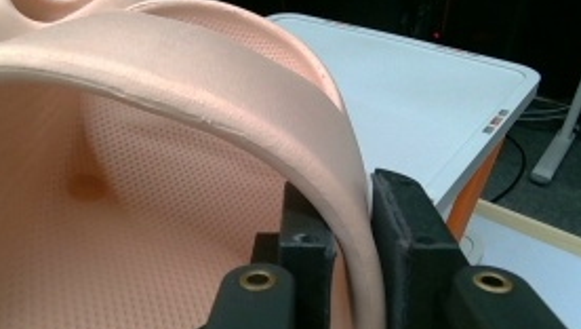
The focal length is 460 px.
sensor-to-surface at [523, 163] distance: 68.2 inches.
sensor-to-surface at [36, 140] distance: 5.3 inches.
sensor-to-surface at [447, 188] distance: 8.1 inches.
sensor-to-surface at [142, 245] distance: 6.6 inches.
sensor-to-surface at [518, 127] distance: 77.3 inches.
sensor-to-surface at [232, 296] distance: 2.6 inches.
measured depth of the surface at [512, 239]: 17.0 inches.
